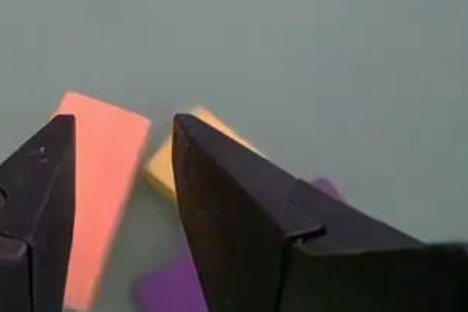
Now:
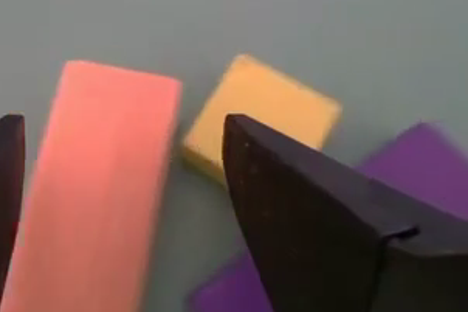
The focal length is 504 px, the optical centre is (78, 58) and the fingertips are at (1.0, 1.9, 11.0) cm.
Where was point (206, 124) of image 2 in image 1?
[164, 156]
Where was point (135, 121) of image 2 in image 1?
[112, 148]
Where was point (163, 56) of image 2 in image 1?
[136, 97]
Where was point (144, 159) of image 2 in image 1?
[117, 176]
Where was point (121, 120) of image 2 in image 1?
[102, 145]
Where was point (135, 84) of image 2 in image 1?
[115, 117]
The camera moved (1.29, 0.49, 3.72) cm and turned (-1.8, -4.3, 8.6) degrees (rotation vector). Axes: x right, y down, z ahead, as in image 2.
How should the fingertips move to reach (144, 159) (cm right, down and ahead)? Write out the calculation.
Match in image 1: (117, 176)
Lens distortion: small
With the camera's turn undone = (117, 176) rotated by (1.8, 4.3, -8.6) degrees = (171, 151)
Shift in x = 171 - 144 = 27 px
Pixels from centre = 171 - 78 = 93 px
Depth = (focal length × move right - pixels from centre × move ahead) / shift = (504 × 1.29 - 93 × 3.72) / 27 = (650.16 - 345.96) / 27 = 304.2 / 27 = 11.3 cm
Right of the camera = (x - centre x) × depth / focal length = (144 - 78) × 11.3 / 504 = 1.5 cm
Down from the camera = (y - centre y) × depth / focal length = (159 - 58) × 11.3 / 504 = 2.3 cm
From the fingertips = (right, down, depth) - fingertips = (1.5, 2.3, 11.3) - (1.0, 1.9, 11.0) = (0.5, 0.4, 0.3) cm
Between the fingers? yes
